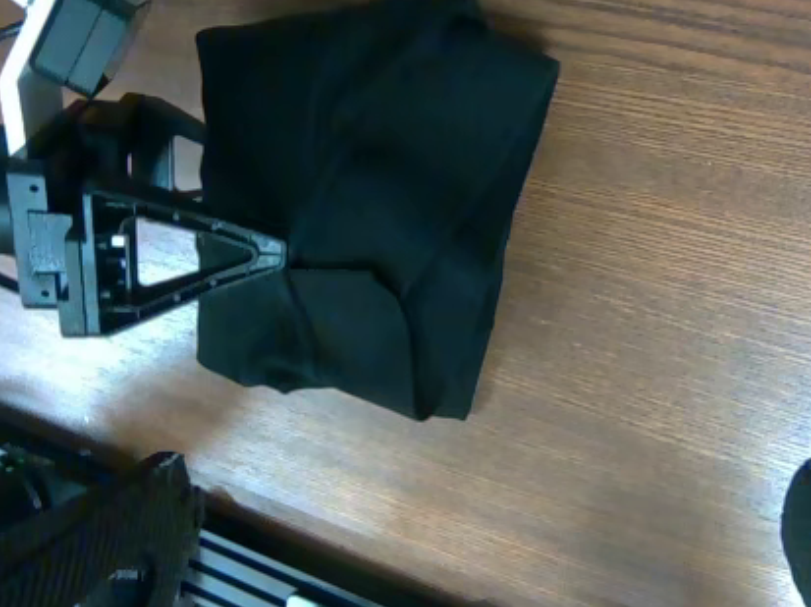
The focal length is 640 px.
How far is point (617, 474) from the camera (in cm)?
32.9
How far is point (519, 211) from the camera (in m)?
0.32
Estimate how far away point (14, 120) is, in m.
0.25
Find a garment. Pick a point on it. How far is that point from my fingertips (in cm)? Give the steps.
Where the fingertips would meet: at (487, 490), depth ~ 9.5 cm
Garment: at (374, 101), depth ~ 29.3 cm
Ahead = object depth - fingertip depth = 29.3 - 9.5 = 19.8 cm
Right of the fingertips ~ -5.3 cm
Down from the fingertips ~ -10.6 cm
Total distance = sqrt(ahead**2 + right**2 + down**2) = sqrt(19.8**2 + (-5.3)**2 + (-10.6)**2) = 23.1 cm
